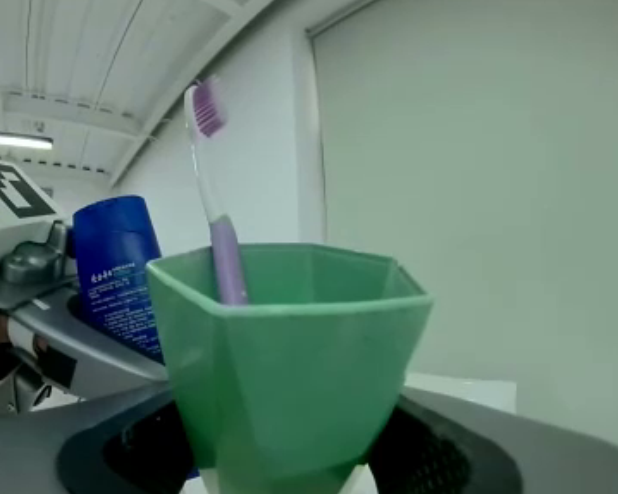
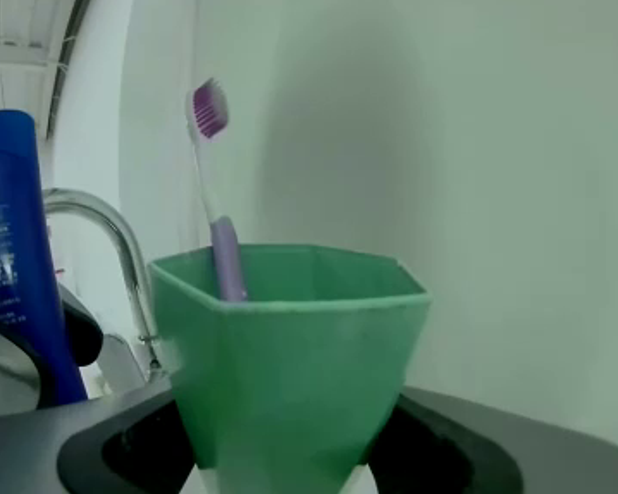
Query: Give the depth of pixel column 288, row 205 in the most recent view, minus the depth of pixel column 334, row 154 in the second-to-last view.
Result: -819 mm
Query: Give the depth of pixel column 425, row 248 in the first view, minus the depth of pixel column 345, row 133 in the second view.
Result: 601 mm
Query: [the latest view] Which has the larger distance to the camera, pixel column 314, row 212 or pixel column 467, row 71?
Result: pixel column 314, row 212
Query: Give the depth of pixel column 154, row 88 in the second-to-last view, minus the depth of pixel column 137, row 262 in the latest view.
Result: 1762 mm
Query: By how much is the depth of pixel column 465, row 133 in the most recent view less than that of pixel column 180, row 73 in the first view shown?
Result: 1434 mm
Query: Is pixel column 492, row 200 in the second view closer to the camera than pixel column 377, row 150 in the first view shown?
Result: yes
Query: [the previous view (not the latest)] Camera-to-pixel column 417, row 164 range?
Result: 953 mm
